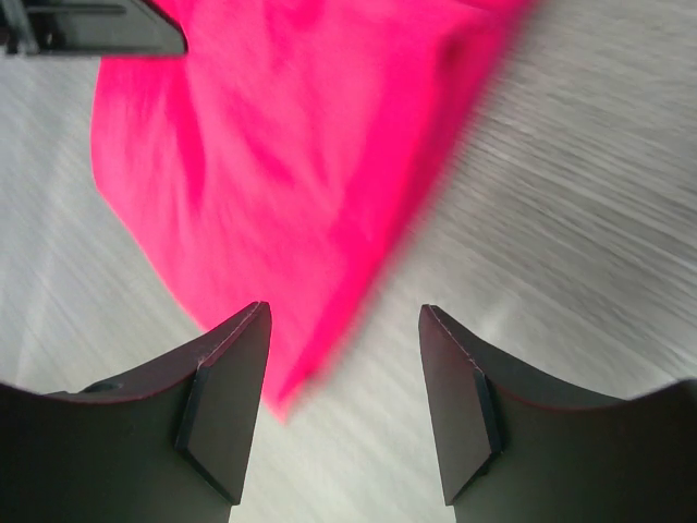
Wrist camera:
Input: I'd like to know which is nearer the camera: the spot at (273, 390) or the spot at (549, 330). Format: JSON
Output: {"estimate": "spot at (549, 330)"}
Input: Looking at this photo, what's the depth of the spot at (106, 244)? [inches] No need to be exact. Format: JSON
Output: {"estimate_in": 14}
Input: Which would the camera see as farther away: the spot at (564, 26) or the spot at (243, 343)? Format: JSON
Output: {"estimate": "spot at (564, 26)"}
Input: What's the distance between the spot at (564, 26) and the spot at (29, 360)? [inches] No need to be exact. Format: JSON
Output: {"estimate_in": 23}
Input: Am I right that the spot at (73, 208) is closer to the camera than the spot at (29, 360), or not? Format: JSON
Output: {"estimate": true}
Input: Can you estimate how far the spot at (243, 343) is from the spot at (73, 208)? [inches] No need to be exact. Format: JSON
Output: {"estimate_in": 14}
